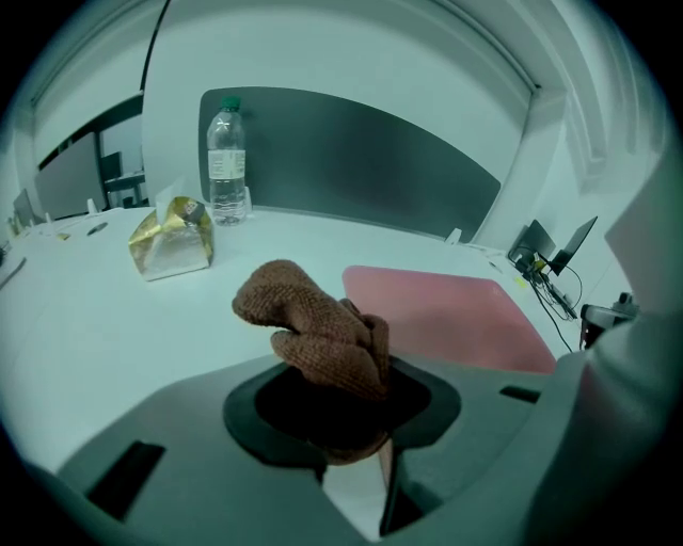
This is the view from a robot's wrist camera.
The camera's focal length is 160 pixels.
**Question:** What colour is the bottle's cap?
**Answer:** Green

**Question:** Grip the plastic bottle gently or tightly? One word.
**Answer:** Gently

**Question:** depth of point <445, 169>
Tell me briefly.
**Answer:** About 30.7 cm.

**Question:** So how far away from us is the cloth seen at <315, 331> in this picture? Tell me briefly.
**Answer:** About 7.1 cm from the camera.

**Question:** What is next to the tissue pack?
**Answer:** A clear plastic bottle stands next to the tissue pack.

